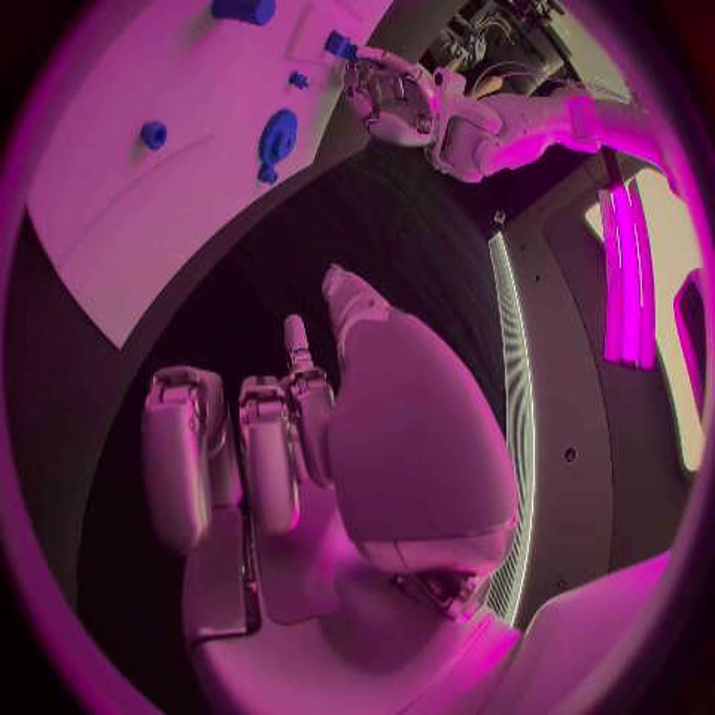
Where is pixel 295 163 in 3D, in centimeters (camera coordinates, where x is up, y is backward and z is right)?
(25.9, -26.6, -9.5)

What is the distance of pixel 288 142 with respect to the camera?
18.1 centimetres

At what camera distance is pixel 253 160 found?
0.174m

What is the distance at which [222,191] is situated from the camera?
6.39 inches

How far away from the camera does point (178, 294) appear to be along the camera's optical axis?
185 mm

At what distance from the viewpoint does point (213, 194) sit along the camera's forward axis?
5.99 inches

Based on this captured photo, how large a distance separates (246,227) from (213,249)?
3.05 inches

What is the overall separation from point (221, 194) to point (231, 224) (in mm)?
81

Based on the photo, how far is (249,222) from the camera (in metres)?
0.278

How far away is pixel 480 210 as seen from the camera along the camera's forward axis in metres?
2.132

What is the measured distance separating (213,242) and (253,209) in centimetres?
9.1

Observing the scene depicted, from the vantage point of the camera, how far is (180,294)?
0.192 metres

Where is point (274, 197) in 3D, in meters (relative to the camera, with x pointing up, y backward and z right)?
(0.236, -0.307, -0.143)

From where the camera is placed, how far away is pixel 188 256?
0.553 ft

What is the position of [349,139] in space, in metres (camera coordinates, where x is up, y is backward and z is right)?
(0.458, -0.405, -0.009)
